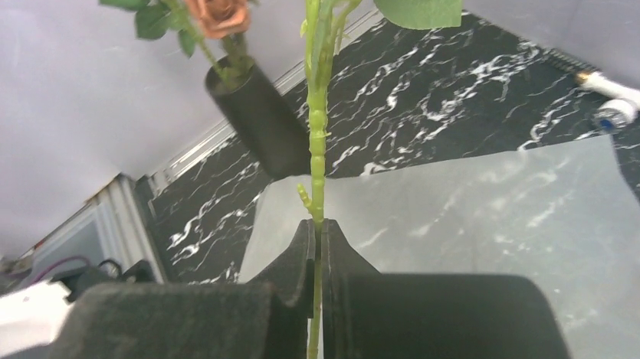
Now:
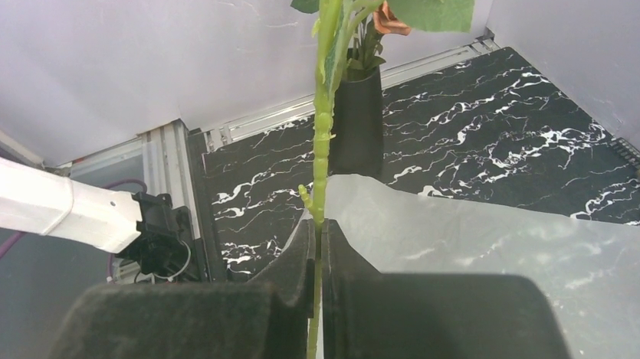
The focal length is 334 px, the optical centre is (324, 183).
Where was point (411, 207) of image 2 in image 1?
[355, 192]
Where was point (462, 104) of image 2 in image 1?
[386, 66]
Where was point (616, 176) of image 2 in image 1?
[556, 91]
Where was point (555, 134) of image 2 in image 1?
[485, 67]
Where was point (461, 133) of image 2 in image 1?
[391, 97]
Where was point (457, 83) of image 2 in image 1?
[376, 47]
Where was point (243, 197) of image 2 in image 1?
[194, 232]
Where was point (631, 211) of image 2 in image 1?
[579, 124]
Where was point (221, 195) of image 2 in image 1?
[173, 237]
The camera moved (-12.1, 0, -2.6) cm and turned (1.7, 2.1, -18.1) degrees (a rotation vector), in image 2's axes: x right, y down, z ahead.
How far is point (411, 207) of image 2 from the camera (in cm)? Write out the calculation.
In image 1: (355, 192)
Lens distortion: small
Without the rotation = (355, 192) rotated by (-1.7, -2.1, 18.1) degrees = (337, 209)
Parallax in x = 337 - 411 = -74 px
Pixels from centre = 337 - 324 = 13 px
Depth = (focal length × move right - pixels from centre × move ahead) / parallax = (334 × (-12.1) - 13 × (-2.6)) / (-74) = (-4041.4 - (-33.8)) / (-74) = -4007.6 / (-74) = 54.2 cm
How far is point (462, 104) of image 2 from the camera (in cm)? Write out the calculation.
In image 1: (386, 66)
Lens distortion: small
Without the rotation = (386, 66) rotated by (-1.7, -2.1, 18.1) degrees = (404, 100)
Parallax in x = 404 - 462 = -58 px
Pixels from centre = 404 - 324 = 80 px
Depth = (focal length × move right - pixels from centre × move ahead) / parallax = (334 × (-12.1) - 80 × (-2.6)) / (-58) = (-4041.4 - (-208)) / (-58) = -3833.4 / (-58) = 66.1 cm
